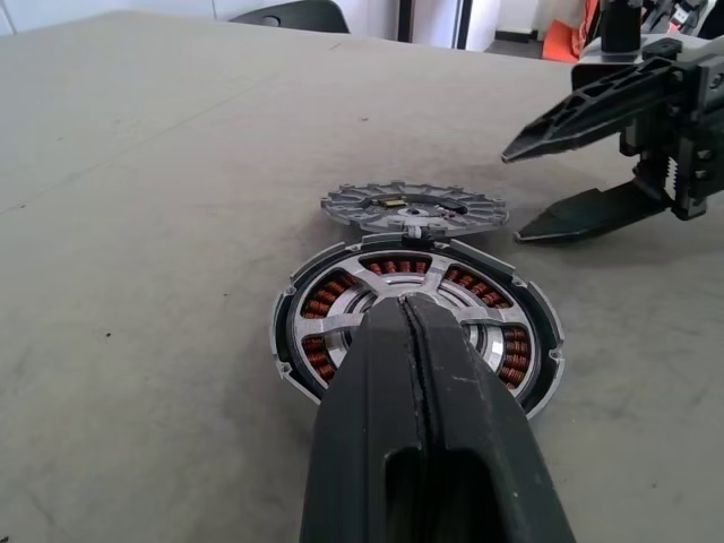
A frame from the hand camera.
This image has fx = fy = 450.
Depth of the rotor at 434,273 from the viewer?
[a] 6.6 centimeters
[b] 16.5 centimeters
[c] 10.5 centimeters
b
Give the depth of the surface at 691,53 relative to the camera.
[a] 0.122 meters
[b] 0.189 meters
b
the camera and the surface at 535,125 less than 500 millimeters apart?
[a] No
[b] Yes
b
